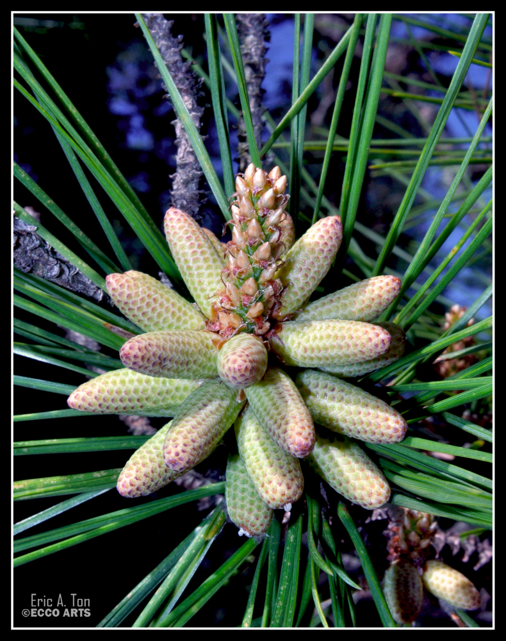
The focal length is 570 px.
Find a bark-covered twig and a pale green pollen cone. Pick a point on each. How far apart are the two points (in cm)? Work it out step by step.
Bark-covered twig: at (188, 93), depth ≈ 14.1 cm
Pale green pollen cone: at (132, 394), depth ≈ 10.8 cm
Offset in the image plane ≈ 7.1 cm
Depth offset = 14.1 - 10.8 = 3.3 cm
Straight-line distance = √(offset in the image plane² + depth offset²) = √(7.1² + 3.3²) = 7.8 cm
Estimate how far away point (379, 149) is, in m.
0.188
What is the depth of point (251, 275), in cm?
11.2
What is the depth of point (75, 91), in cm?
19.3
